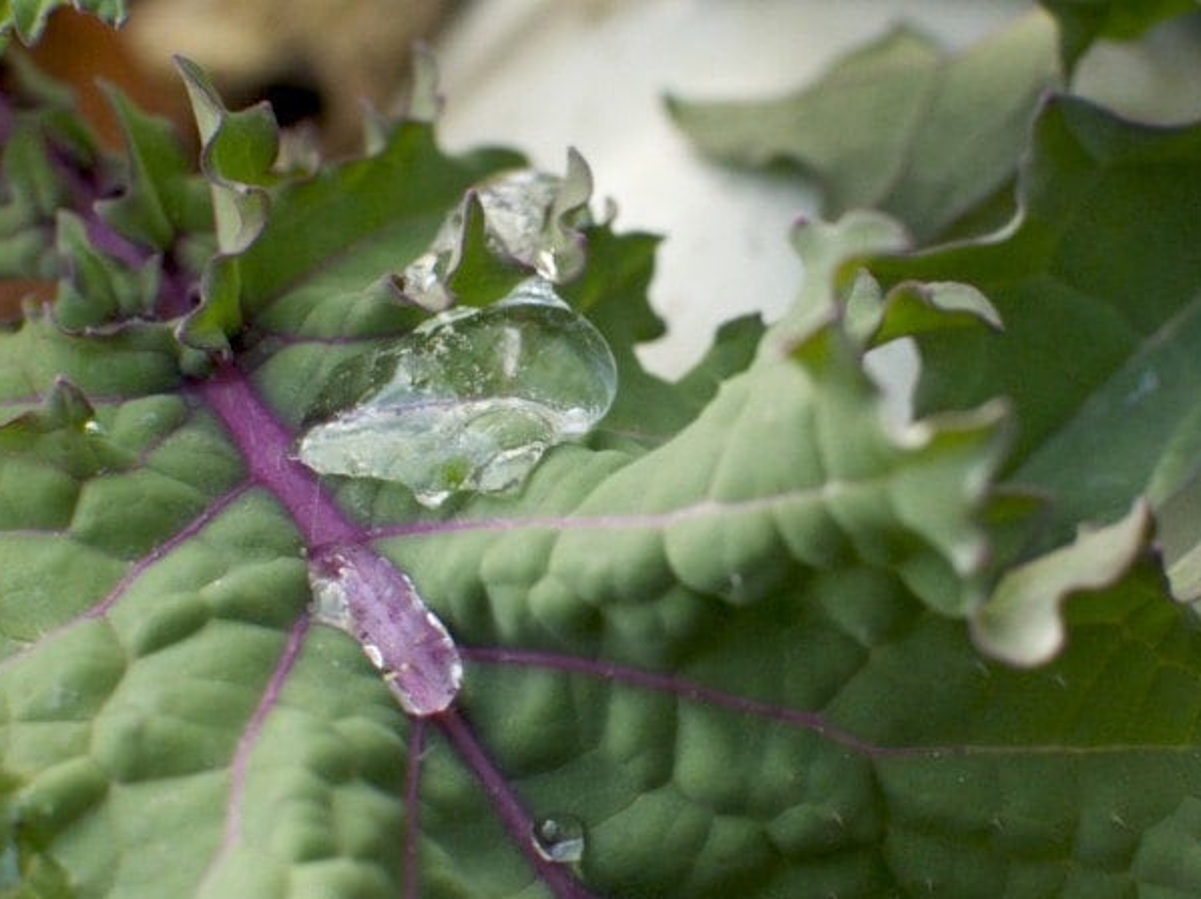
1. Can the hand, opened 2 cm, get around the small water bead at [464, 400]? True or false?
True.
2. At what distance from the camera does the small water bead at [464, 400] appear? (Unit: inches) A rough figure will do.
5
